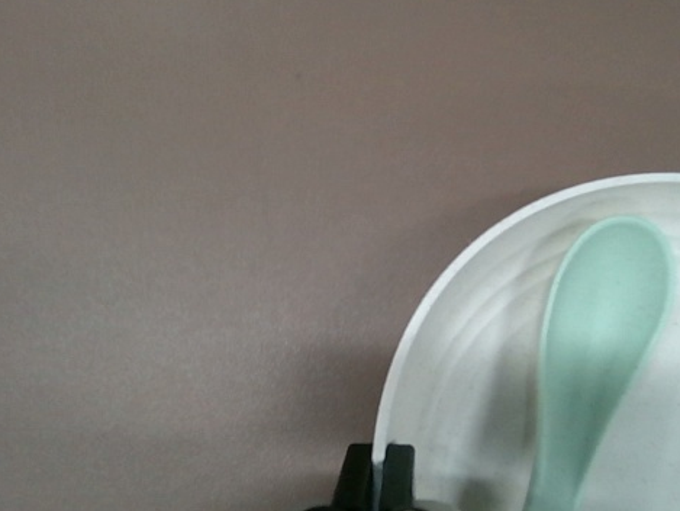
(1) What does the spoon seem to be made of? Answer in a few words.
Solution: Probably plastic
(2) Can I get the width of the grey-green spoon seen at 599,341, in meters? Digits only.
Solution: 0.031
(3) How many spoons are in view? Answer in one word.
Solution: One
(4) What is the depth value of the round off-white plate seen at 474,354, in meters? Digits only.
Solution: 0.181
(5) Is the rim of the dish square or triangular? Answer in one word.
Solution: Round
